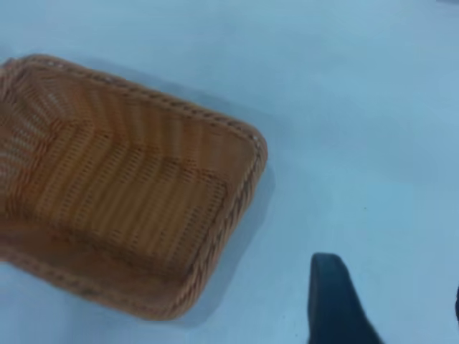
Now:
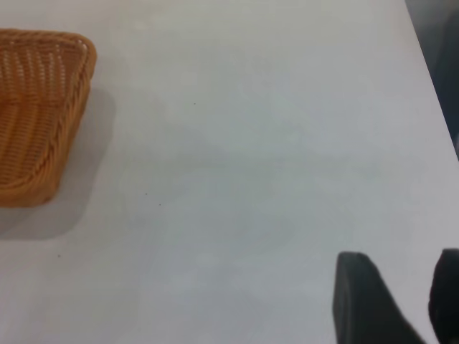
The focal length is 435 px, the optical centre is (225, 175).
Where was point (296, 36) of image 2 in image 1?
out of view
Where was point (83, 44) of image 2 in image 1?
[256, 141]
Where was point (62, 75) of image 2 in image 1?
[227, 157]
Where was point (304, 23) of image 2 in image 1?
out of view
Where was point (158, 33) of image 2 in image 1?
[342, 100]
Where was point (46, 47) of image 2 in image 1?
[217, 131]
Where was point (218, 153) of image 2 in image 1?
[376, 285]
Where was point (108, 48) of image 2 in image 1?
[281, 110]
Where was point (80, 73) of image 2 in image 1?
[245, 183]
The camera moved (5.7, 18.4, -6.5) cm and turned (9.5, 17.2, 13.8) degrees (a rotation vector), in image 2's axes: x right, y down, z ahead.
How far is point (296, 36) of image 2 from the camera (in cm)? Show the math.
Match in image 1: out of view, so can't triangulate
Depth ≈ 61.3 cm
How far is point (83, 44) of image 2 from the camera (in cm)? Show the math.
Match in image 1: (256, 141)
Lens distortion: small
Without the rotation = (256, 141) rotated by (-9.5, -17.2, -13.8) degrees = (124, 223)
Parallax in y = 223 - 44 = 179 px
Pixels from centre = 223 - 175 = 48 px
Depth = (focal length · move down - pixels from centre · move ahead) / parallax = (435 · 18.4 - 48 · (-6.5)) / 179 = (8004 - (-312)) / 179 = 8316 / 179 = 46.5 cm
